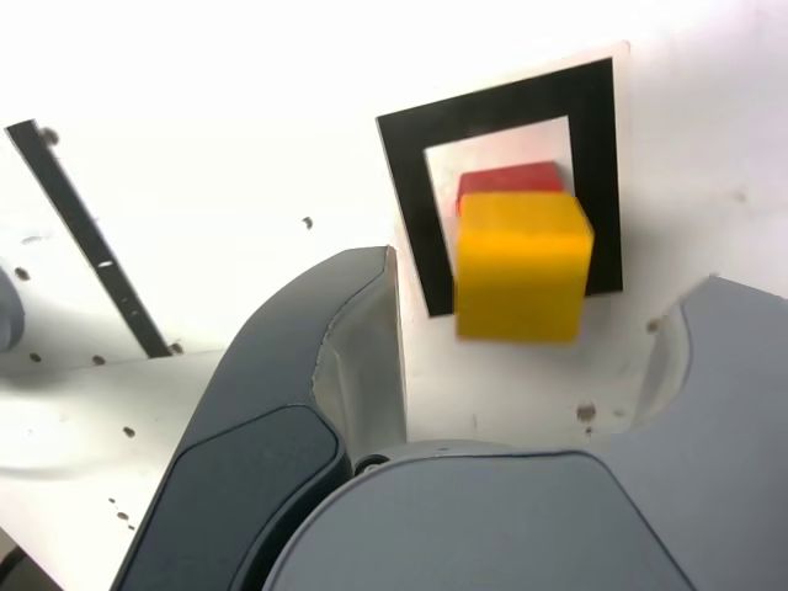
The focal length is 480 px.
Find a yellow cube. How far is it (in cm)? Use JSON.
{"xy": [526, 243], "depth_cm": 14.6}
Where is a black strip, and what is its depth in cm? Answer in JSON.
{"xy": [31, 147], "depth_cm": 24.9}
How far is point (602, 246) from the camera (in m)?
0.224
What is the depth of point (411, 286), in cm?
25.2
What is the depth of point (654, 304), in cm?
23.4
